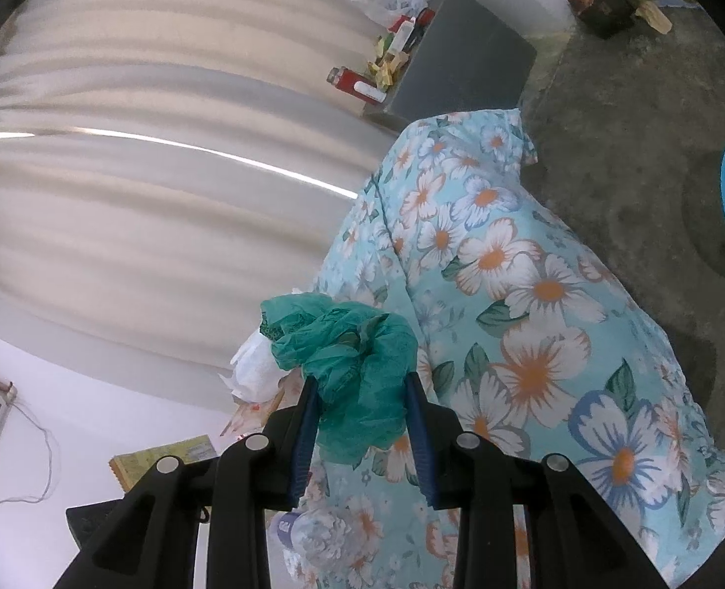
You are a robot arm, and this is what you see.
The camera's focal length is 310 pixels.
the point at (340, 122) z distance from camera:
953 mm
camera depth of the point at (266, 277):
1303 mm
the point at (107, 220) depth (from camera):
947 mm
